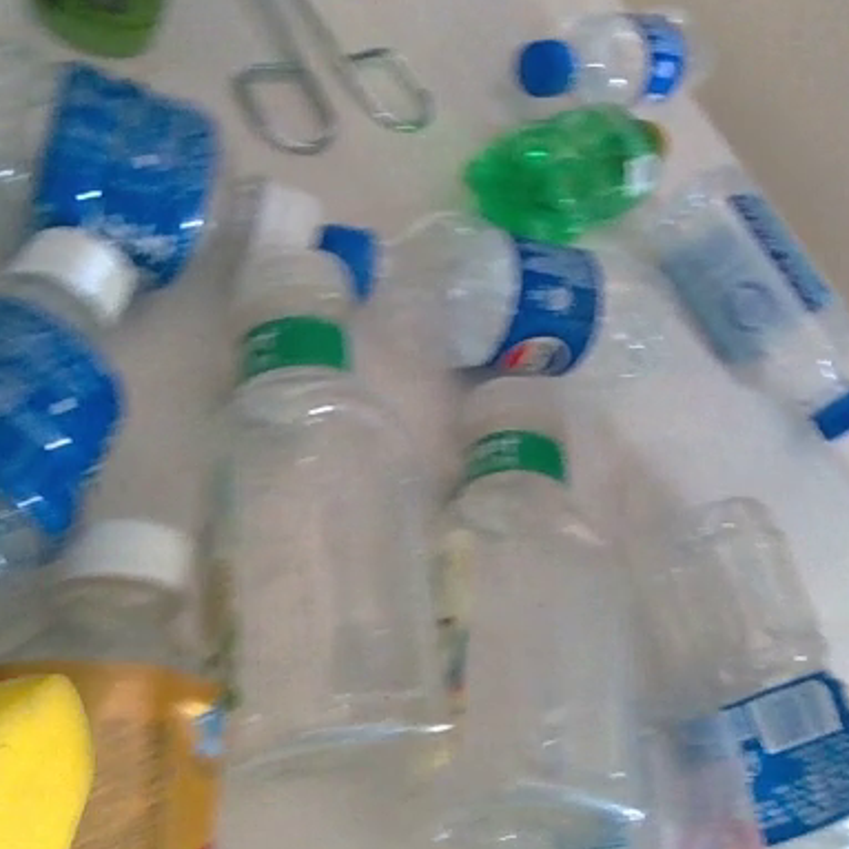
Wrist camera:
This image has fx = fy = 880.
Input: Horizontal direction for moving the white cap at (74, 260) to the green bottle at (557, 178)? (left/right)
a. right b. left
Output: a. right
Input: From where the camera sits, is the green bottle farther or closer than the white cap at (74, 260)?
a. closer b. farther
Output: b. farther
